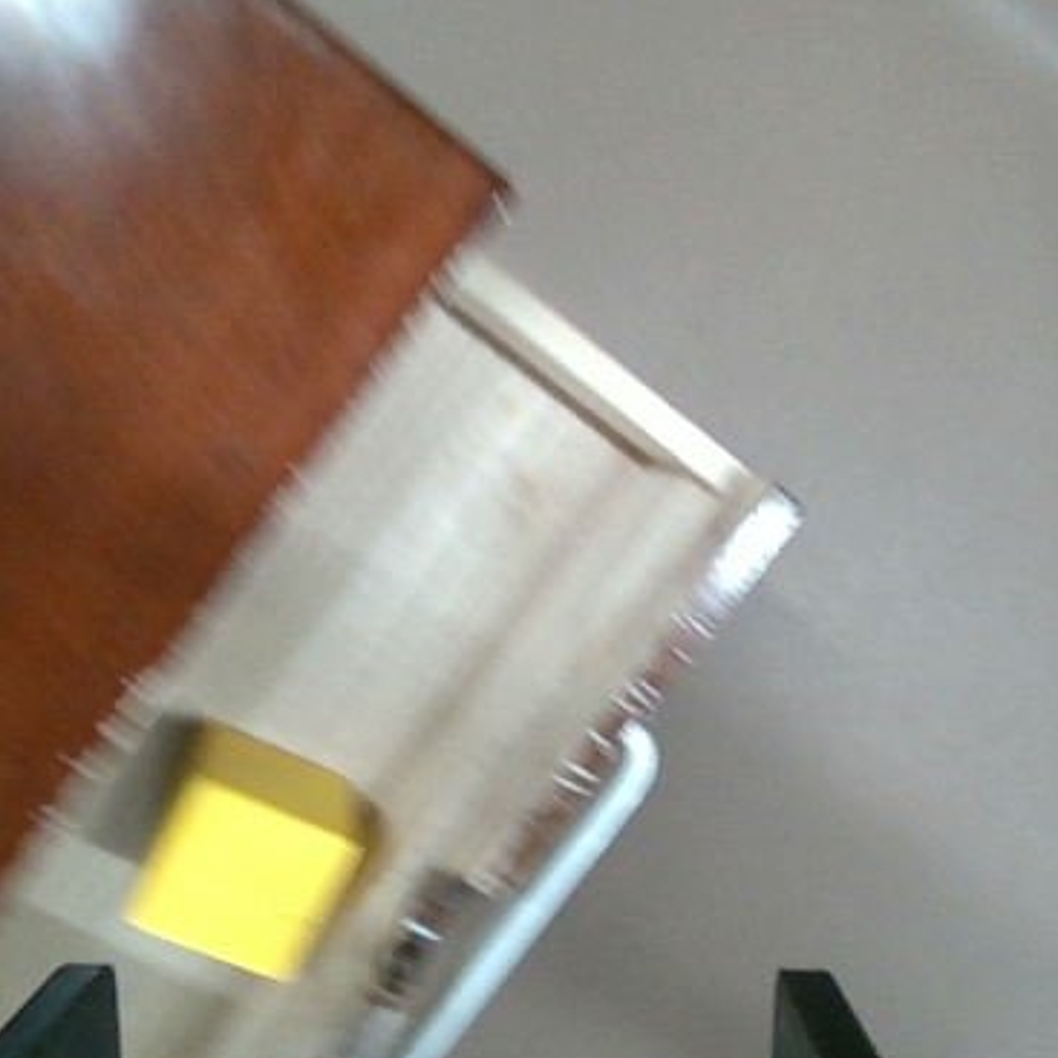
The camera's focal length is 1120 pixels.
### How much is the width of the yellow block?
2.2 in

